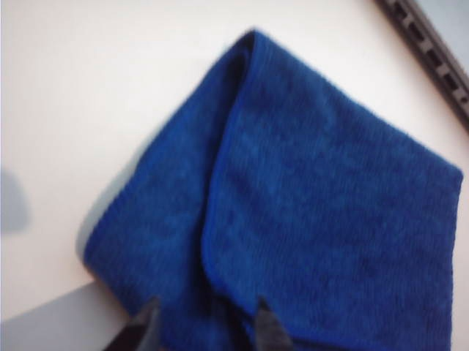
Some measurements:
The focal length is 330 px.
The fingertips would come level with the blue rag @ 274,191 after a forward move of 0.068 m.
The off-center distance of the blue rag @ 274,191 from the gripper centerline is 0.024 m to the right.
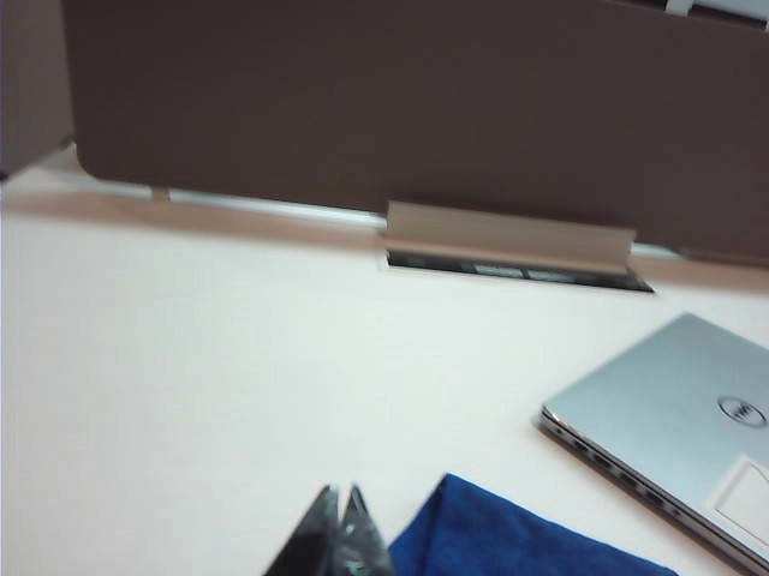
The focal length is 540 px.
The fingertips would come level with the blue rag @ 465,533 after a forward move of 0.160 m.
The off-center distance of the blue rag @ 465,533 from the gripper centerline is 0.052 m to the right.
